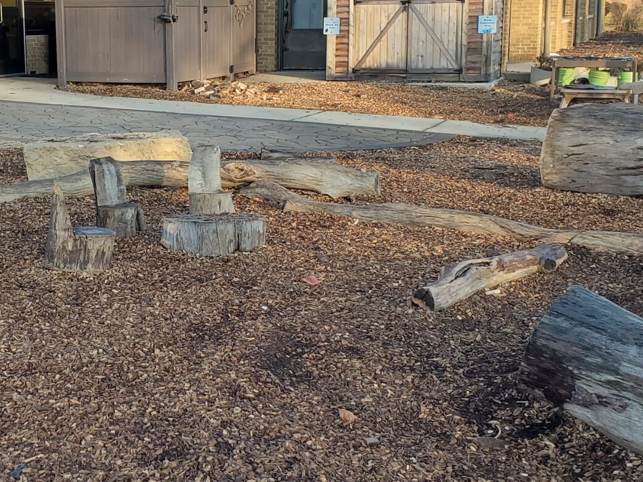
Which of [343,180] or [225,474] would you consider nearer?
[225,474]

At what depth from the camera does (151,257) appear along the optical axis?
20.8 ft

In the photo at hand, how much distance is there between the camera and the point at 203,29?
1717cm

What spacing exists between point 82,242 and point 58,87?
37.6 ft

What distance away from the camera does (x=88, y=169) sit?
777 cm

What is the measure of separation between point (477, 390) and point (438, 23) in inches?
592

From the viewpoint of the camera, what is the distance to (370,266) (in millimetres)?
6439

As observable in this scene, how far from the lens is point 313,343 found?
505 centimetres

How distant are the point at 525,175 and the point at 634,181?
1272 millimetres

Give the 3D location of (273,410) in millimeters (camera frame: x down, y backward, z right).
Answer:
(661, -4302, -189)

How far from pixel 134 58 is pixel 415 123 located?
196 inches

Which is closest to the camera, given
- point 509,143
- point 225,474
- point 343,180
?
point 225,474

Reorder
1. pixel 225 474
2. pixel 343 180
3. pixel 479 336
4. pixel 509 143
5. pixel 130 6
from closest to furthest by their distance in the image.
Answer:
pixel 225 474 < pixel 479 336 < pixel 343 180 < pixel 509 143 < pixel 130 6

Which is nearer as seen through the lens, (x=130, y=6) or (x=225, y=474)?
(x=225, y=474)

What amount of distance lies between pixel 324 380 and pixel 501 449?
2.78 feet

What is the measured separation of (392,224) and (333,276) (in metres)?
1.39

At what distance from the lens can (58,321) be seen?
5203 millimetres

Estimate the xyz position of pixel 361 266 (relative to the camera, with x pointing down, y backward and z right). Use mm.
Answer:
(145, -6441, 225)

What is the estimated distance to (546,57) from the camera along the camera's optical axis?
2098 centimetres

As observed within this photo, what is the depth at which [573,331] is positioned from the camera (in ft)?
14.2

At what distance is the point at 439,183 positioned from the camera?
9.19m

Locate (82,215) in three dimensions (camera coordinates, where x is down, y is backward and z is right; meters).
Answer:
(-0.17, -7.46, -1.65)
